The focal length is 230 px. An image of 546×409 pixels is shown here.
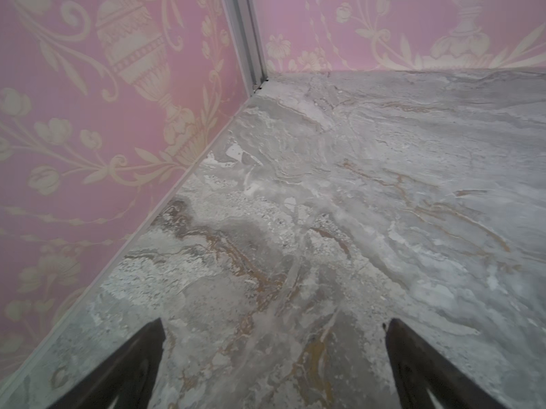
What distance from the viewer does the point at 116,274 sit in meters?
0.208

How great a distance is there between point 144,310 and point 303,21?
431 mm

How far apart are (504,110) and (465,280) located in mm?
199

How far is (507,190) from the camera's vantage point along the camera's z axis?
181mm

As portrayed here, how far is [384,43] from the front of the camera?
1.133ft

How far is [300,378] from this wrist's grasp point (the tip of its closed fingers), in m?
0.064

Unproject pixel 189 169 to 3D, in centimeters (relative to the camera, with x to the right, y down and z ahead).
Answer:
(-13.3, -5.2, 36.5)

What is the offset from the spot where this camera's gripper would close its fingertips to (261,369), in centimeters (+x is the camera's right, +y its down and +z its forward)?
(-0.7, 4.5, 4.8)

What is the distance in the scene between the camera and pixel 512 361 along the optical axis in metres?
0.122

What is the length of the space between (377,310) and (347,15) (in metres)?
0.384

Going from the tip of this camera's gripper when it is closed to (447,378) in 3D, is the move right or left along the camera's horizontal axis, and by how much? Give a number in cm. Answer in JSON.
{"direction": "right", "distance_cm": 4.8}

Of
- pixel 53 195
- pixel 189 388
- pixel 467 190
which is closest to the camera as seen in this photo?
pixel 189 388

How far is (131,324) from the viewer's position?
0.582 feet

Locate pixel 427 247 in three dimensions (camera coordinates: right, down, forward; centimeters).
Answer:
(11.2, 2.9, 16.7)

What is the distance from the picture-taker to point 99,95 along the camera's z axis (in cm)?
23.8

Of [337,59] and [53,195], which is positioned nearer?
[53,195]

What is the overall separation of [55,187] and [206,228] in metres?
0.149

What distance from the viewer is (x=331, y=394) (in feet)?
0.423

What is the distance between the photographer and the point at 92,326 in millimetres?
183

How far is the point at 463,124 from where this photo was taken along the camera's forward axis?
236 mm

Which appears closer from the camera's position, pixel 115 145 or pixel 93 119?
pixel 93 119

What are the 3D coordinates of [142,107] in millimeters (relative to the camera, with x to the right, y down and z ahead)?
(-159, -111, 281)

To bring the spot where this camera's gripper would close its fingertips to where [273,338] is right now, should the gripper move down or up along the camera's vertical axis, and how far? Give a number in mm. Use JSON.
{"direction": "down", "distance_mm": 33}

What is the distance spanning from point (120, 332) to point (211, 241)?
3.55 inches

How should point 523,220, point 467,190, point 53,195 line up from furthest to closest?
point 53,195 > point 467,190 > point 523,220

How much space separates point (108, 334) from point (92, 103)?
20.5 cm

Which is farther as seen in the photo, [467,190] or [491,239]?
[467,190]
